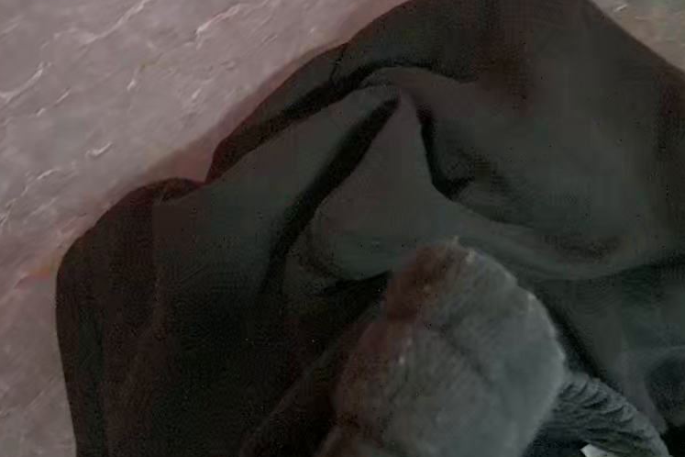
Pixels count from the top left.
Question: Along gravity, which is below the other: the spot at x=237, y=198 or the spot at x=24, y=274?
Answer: It's the spot at x=24, y=274.

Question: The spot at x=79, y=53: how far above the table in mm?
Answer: It's 0 mm up.

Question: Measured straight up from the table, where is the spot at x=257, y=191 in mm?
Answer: Its height is 71 mm.

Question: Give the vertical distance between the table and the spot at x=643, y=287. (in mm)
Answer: It's 75 mm up.

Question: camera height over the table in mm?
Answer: The camera is at 316 mm.

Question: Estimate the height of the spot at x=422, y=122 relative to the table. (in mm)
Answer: Its height is 87 mm.

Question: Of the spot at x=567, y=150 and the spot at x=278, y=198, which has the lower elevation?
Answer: The spot at x=278, y=198 is lower.

